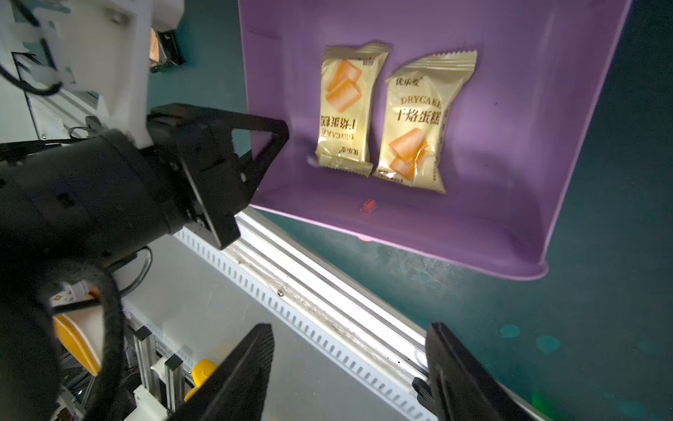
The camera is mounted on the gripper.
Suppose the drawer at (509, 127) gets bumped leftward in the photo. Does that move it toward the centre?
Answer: yes
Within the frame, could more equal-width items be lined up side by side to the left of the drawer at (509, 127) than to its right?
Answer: yes
